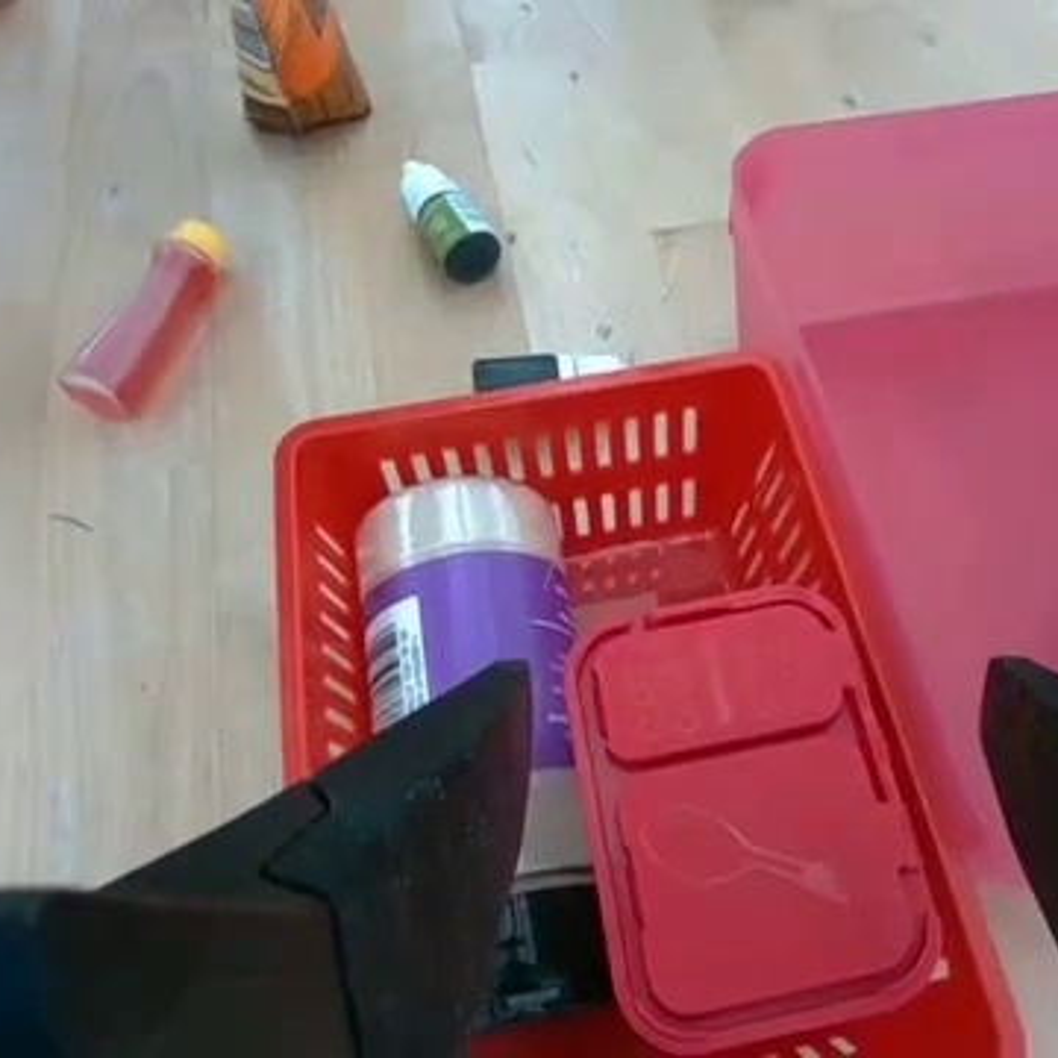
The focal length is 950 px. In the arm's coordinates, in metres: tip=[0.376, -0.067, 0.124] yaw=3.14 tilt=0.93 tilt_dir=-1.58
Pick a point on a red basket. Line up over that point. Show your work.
Red basket: at (662, 451)
Going straight down, the gripper lands at: (728, 798)
Error right in the image ≈ -0.010 m
Error up in the image ≈ 0.096 m
Image right, in the arm's axes = (cos(yaw), sin(yaw)) = (cos(3.14), sin(3.14)) = (-1.000, 0.002)
Image up, in the arm's axes = (-sin(yaw), cos(yaw)) = (-0.002, -1.000)
Move = error right · image right + error up · image up = -0.010 · (-1.000, 0.002) + 0.096 · (-0.002, -1.000) = (0.010, -0.096) m
Target = tip + move = (0.376, -0.067) + (0.010, -0.096) = (0.386, -0.163) m
Distance to move = √(0.010² + (-0.096)²) = 0.097 m
Lined up before moving (within 0.02 m)? 0.097 ≥ 0.02, so no
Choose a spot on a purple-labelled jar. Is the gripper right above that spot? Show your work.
Purple-labelled jar: at (459, 539)
Going straight down, the gripper lands at: (728, 798)
Error right in the image ≈ -0.053 m
Error up in the image ≈ 0.065 m
Image right, in the arm's axes = (cos(yaw), sin(yaw)) = (cos(3.14), sin(3.14)) = (-1.000, 0.002)
Image up, in the arm's axes = (-sin(yaw), cos(yaw)) = (-0.002, -1.000)
Move = error right · image right + error up · image up = -0.053 · (-1.000, 0.002) + 0.065 · (-0.002, -1.000) = (0.053, -0.065) m
Target = tip + move = (0.376, -0.067) + (0.053, -0.065) = (0.429, -0.132) m
Distance to move = √(0.053² + (-0.065)²) = 0.084 m
Lined up (within 0.02 m)? 0.084 ≥ 0.02, so no
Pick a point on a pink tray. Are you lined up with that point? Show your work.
Pink tray: at (988, 248)
Going straight down, the gripper lands at: (728, 798)
Error right in the image ≈ 0.090 m
Error up in the image ≈ 0.187 m
Image right, in the arm's axes = (cos(yaw), sin(yaw)) = (cos(3.14), sin(3.14)) = (-1.000, 0.002)
Image up, in the arm's axes = (-sin(yaw), cos(yaw)) = (-0.002, -1.000)
Move = error right · image right + error up · image up = 0.090 · (-1.000, 0.002) + 0.187 · (-0.002, -1.000) = (-0.090, -0.187) m
Target = tip + move = (0.376, -0.067) + (-0.090, -0.187) = (0.286, -0.254) m
Distance to move = √((-0.090)² + (-0.187)²) = 0.208 m
Lined up (within 0.02 m)? 0.208 ≥ 0.02, so no
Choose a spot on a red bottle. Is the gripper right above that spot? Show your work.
Red bottle: at (113, 377)
Going straight down, the gripper lands at: (728, 798)
Error right in the image ≈ -0.164 m
Error up in the image ≈ 0.136 m
Image right, in the arm's axes = (cos(yaw), sin(yaw)) = (cos(3.14), sin(3.14)) = (-1.000, 0.002)
Image up, in the arm's axes = (-sin(yaw), cos(yaw)) = (-0.002, -1.000)
Move = error right · image right + error up · image up = -0.164 · (-1.000, 0.002) + 0.136 · (-0.002, -1.000) = (0.164, -0.136) m
Target = tip + move = (0.376, -0.067) + (0.164, -0.136) = (0.540, -0.203) m
Distance to move = √(0.164² + (-0.136)²) = 0.213 m
Lined up (within 0.02 m)? 0.213 ≥ 0.02, so no
